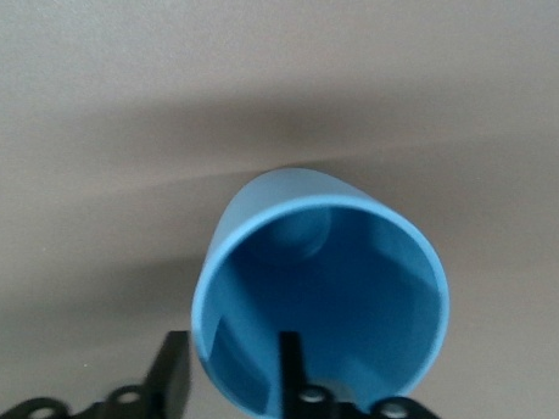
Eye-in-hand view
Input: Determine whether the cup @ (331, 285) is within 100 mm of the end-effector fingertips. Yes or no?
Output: Yes
